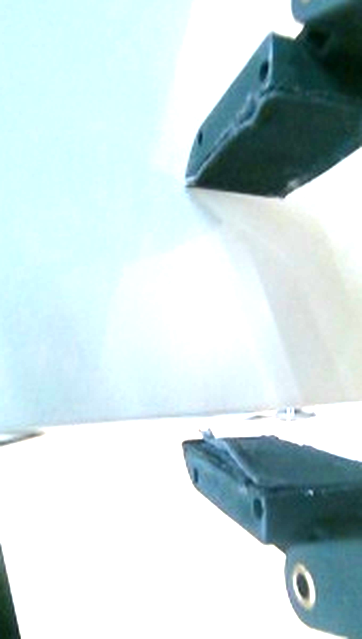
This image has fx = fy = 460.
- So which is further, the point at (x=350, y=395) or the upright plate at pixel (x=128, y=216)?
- the point at (x=350, y=395)
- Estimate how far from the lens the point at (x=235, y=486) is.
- 7.5 cm
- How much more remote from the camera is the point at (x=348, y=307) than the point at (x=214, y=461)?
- 5.3 cm
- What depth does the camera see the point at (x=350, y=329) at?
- 13.5 cm
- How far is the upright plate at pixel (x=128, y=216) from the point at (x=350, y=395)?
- 7.7 cm
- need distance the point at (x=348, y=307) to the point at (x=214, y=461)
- 7.5 cm
